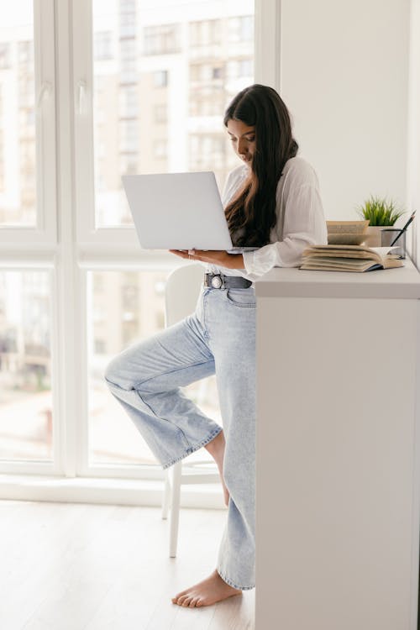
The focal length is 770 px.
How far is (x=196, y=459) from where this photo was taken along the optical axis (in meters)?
2.74

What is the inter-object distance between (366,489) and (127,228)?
1.69 m

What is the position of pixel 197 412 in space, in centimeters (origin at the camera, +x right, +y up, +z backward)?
(-4, -29, -228)

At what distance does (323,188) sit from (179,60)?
0.74 metres

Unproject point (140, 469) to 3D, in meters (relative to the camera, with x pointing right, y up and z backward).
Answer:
(-0.27, -0.59, -2.97)

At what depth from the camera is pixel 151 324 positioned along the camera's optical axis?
295cm

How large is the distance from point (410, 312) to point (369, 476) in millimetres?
313

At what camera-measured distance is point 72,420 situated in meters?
2.96

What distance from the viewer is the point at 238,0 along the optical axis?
8.95 ft

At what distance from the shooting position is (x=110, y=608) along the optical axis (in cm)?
208

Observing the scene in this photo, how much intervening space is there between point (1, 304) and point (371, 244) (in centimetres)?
156

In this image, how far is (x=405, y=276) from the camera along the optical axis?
4.94 ft

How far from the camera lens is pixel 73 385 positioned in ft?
9.68

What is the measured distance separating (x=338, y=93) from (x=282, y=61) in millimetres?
217

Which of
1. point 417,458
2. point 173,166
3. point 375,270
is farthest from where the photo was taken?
point 173,166

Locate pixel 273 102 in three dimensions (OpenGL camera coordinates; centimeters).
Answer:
(16, 53, -194)

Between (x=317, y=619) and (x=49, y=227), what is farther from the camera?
(x=49, y=227)

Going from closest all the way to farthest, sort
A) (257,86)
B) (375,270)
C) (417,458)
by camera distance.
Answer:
(417,458)
(375,270)
(257,86)

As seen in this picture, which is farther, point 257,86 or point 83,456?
point 83,456

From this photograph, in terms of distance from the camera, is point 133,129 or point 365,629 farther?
point 133,129

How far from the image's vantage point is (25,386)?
3.04 metres

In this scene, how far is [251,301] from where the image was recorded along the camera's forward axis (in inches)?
76.9

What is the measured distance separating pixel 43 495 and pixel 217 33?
182 centimetres
